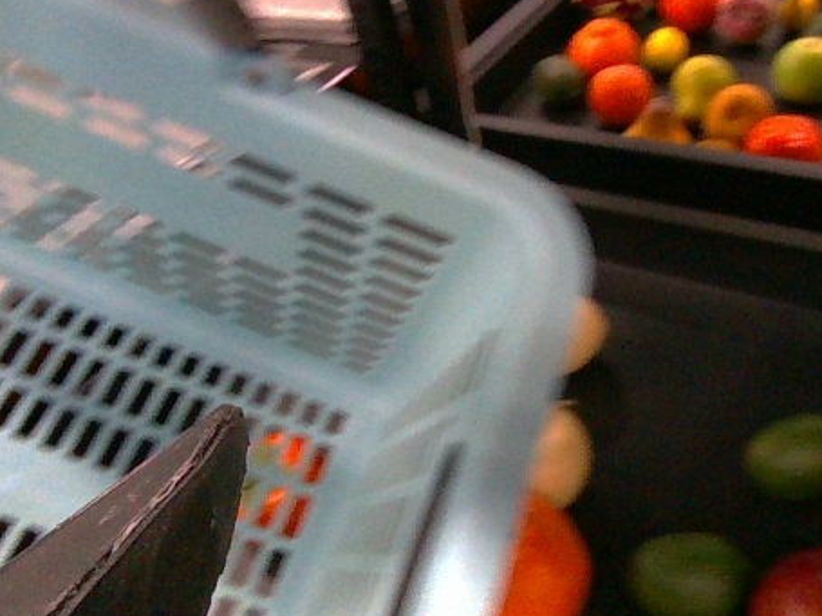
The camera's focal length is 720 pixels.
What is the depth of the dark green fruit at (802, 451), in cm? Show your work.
Actual span ≈ 6.0 cm
Edges: (802, 414), (802, 499)
Span in pixels = 499 − 414 = 85 px
Depth = focal length × actual span ÷ span in pixels = 720 × 6.0 ÷ 85 = 50.8 cm
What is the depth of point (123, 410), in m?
0.36
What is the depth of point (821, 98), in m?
0.93
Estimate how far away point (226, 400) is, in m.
0.38
